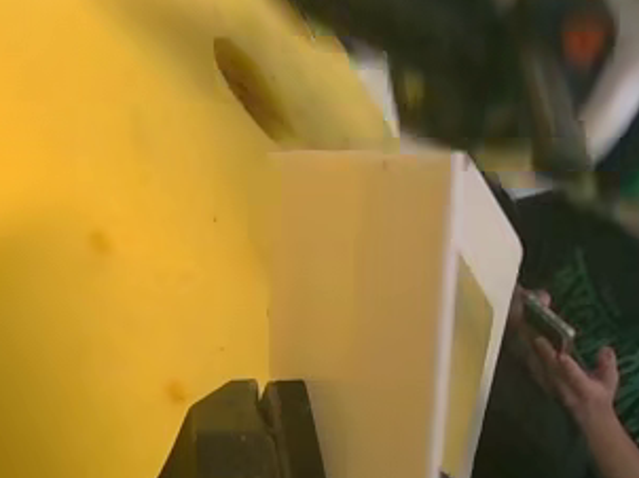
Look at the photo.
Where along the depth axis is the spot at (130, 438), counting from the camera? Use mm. 151
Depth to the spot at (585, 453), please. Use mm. 1004
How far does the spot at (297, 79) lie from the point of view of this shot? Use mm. 331
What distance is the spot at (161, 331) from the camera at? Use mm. 177
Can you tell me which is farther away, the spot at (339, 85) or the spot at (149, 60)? spot at (339, 85)
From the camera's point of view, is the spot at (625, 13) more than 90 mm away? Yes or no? yes
